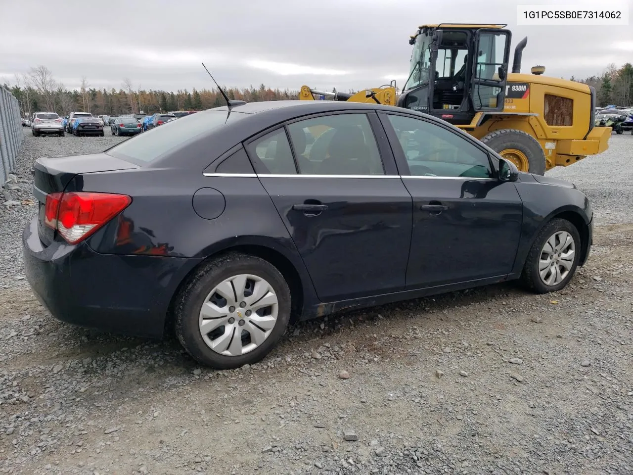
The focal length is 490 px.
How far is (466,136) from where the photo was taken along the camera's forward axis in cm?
396

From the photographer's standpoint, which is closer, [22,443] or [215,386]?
[22,443]

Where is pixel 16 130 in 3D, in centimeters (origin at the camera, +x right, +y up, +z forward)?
(-1255, 446, 2067)

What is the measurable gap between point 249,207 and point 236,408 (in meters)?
1.14

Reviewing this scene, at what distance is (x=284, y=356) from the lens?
3293 millimetres

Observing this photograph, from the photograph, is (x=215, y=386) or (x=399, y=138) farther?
(x=399, y=138)

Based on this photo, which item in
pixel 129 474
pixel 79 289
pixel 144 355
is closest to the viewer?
pixel 129 474

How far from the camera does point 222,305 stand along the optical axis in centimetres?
294

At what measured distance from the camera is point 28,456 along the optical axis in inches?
91.7

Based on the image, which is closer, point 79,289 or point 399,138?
point 79,289

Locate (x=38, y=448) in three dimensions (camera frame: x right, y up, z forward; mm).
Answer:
(-1345, -1017, 2389)

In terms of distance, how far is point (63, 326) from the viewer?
141 inches

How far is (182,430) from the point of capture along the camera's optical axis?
8.31 ft

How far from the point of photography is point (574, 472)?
229 cm

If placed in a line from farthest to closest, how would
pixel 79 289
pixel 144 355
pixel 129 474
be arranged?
pixel 144 355 → pixel 79 289 → pixel 129 474

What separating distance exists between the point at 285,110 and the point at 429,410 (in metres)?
2.06

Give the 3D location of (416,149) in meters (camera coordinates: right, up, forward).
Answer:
(0.75, 0.66, 3.70)

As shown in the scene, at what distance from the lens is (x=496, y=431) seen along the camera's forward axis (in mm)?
2559

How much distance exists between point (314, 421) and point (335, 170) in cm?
158

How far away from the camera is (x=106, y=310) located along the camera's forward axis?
2744 millimetres

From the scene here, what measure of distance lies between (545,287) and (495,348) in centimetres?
125

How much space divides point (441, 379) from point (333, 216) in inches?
47.7

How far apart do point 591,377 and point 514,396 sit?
0.60 metres
